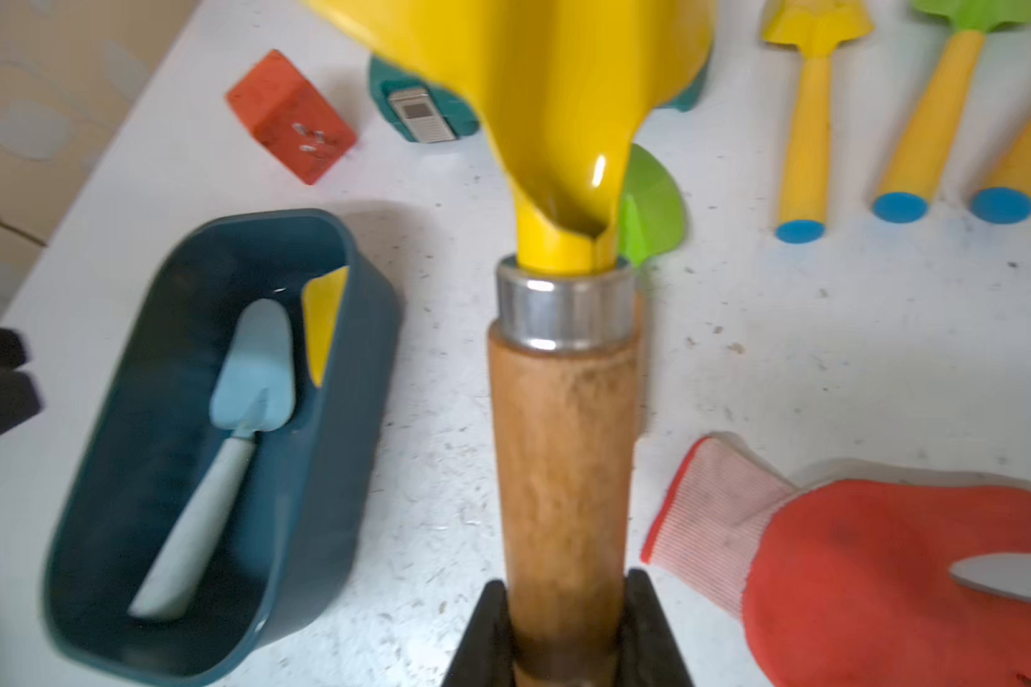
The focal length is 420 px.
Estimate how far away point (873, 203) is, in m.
0.232
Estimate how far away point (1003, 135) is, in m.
0.235
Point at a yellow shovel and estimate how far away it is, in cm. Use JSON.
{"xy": [811, 24], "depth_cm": 25.8}
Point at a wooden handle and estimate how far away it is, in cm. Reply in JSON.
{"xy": [566, 406], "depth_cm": 5.6}
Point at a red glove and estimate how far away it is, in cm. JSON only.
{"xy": [894, 651], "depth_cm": 17.2}
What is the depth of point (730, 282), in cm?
25.0
